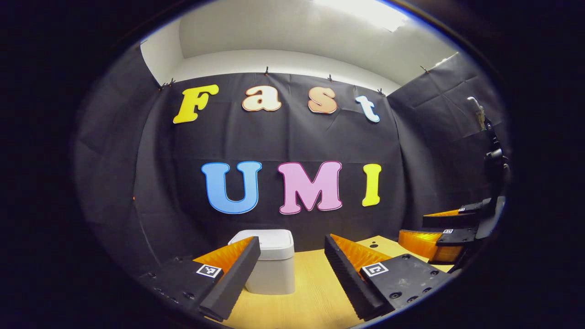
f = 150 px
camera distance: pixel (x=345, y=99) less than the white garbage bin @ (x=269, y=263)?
No

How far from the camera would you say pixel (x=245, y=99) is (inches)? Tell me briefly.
From the lens, pixel (x=245, y=99) is about 30.8 in away.

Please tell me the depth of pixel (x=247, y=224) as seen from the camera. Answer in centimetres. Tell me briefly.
The range from the camera to pixel (x=247, y=224) is 73.0 cm.

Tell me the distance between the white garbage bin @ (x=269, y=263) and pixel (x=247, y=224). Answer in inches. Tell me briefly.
The white garbage bin @ (x=269, y=263) and pixel (x=247, y=224) are 17.0 in apart.

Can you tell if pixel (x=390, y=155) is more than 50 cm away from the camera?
Yes

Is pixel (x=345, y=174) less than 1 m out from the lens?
Yes

